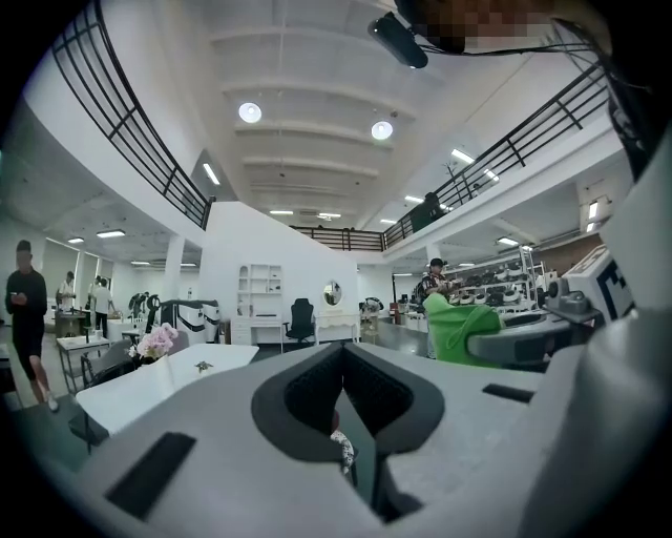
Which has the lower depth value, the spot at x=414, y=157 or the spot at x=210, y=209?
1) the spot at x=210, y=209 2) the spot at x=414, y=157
1)
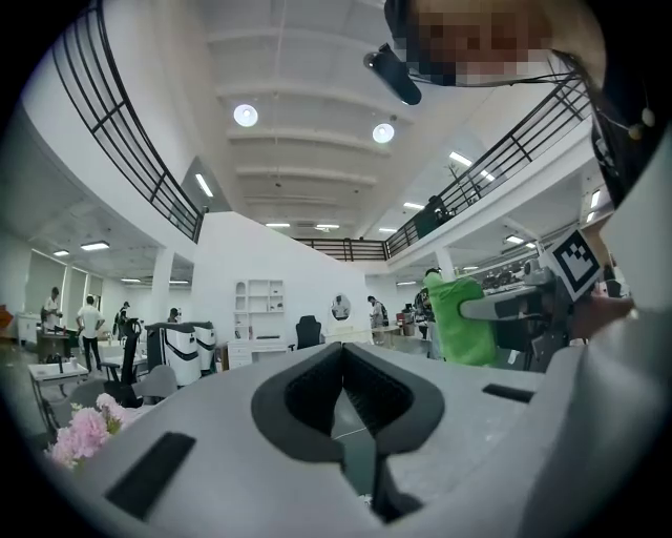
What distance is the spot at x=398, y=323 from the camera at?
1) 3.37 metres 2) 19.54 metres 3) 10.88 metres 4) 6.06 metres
4)
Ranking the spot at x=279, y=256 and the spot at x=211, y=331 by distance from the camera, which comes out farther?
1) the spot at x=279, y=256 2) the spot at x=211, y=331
1)
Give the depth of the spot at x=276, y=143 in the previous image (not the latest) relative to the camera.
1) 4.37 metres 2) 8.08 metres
1)
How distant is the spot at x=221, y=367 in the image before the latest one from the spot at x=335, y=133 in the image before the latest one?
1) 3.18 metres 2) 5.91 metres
2)
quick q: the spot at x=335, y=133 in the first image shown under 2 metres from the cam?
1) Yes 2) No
2)
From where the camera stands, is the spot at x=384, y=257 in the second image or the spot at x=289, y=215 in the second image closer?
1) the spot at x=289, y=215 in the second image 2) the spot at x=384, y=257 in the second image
2)
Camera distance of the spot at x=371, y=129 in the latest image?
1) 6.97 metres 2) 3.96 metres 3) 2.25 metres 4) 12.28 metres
2)
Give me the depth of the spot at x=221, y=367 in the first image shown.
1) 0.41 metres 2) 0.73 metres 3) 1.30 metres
2)
